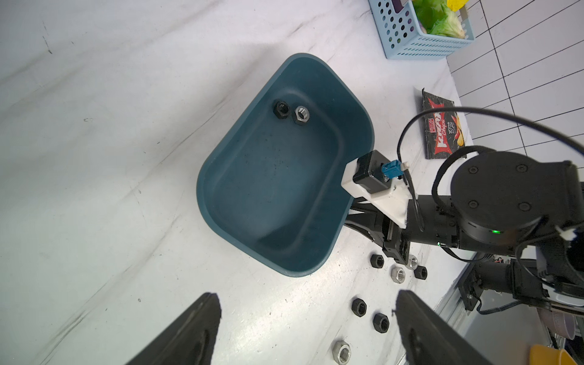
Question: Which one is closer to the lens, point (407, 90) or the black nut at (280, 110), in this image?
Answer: the black nut at (280, 110)

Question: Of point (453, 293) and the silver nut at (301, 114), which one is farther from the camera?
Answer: point (453, 293)

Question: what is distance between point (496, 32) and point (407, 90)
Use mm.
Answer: approx. 365 mm

